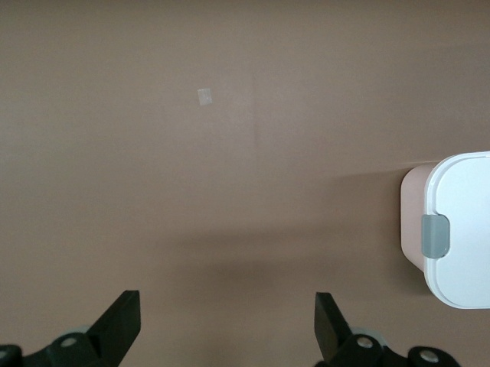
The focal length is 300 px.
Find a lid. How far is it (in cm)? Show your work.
Pixel: (455, 235)
Endpoints: (456, 155), (456, 306)
Size in pixels = 306 − 155 = 151 px
Real size ≈ 22.7 cm
Depth = focal length × real size ÷ size in pixels = 300 × 22.7 ÷ 151 = 45.1 cm
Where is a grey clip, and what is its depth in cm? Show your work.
Pixel: (434, 225)
Endpoints: (435, 215), (435, 258)
Size in pixels = 258 − 215 = 43 px
Real size ≈ 6.4 cm
Depth = focal length × real size ÷ size in pixels = 300 × 6.4 ÷ 43 = 44.7 cm
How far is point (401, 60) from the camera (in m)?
0.552
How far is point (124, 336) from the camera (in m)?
0.132
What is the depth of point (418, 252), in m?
0.475
